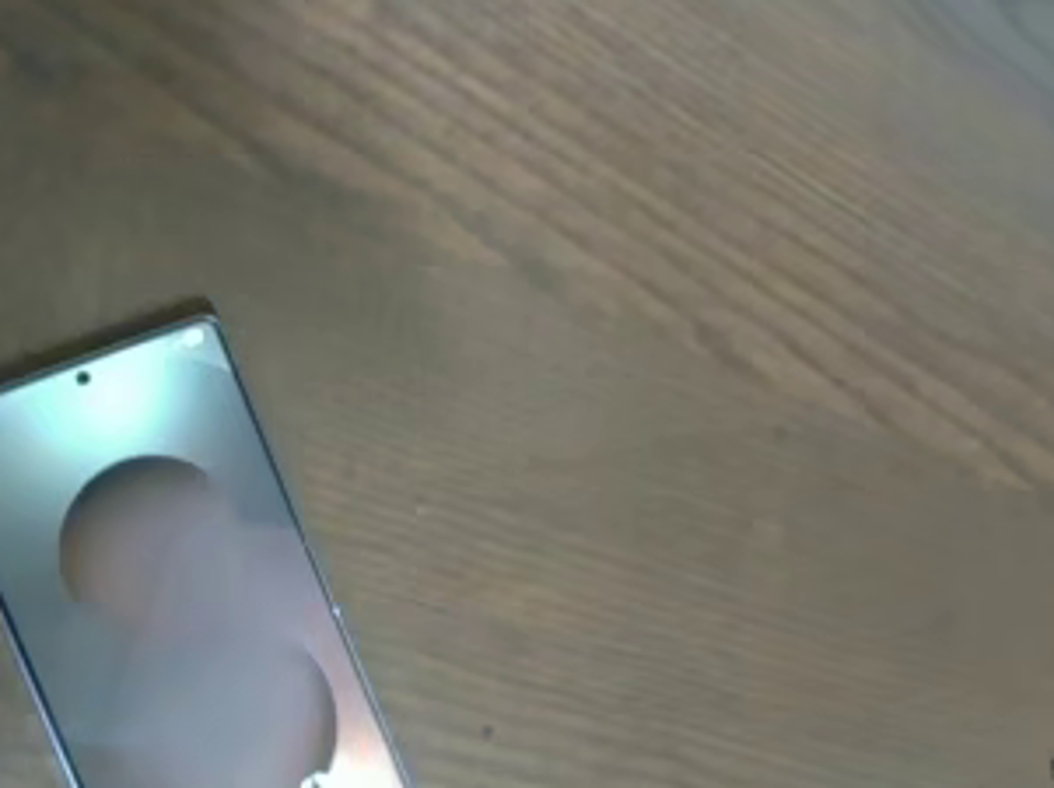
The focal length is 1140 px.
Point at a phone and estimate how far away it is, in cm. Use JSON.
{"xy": [113, 474], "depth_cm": 29.2}
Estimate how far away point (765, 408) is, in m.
0.432
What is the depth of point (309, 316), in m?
0.337
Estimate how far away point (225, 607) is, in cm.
30.2
